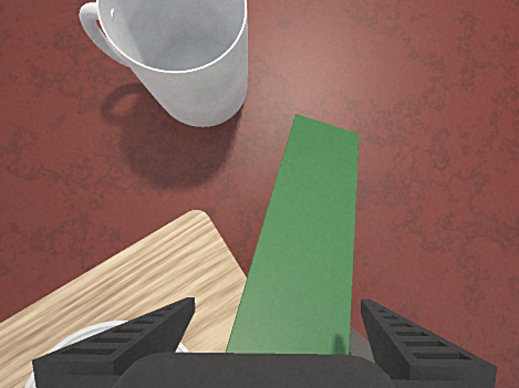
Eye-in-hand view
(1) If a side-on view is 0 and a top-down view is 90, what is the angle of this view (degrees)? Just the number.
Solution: 81
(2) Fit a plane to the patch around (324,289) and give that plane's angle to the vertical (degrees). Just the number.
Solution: 57
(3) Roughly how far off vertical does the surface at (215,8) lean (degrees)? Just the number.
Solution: 2
